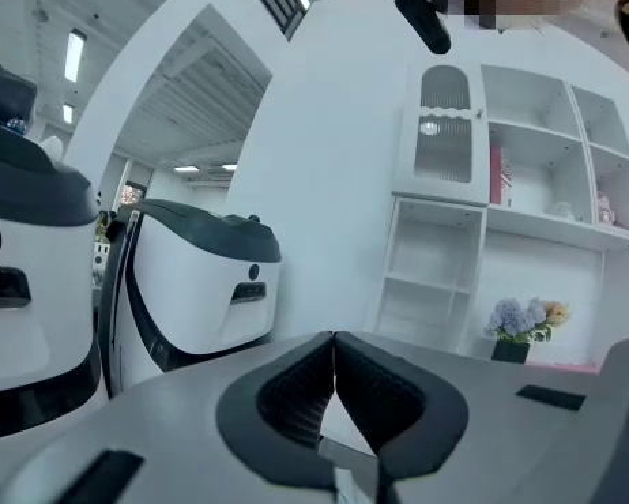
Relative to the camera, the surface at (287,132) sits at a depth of 46.3 inches.
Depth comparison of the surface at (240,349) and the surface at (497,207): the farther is the surface at (240,349).
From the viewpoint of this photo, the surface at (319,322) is 36.7 inches away.
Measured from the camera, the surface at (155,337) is 18.5 inches away.
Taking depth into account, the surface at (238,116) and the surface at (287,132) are 75.0 inches apart.
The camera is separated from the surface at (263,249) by 27.3 inches.
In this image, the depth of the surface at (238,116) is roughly 96.0 inches.
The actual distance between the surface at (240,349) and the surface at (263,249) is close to 13.5 inches.
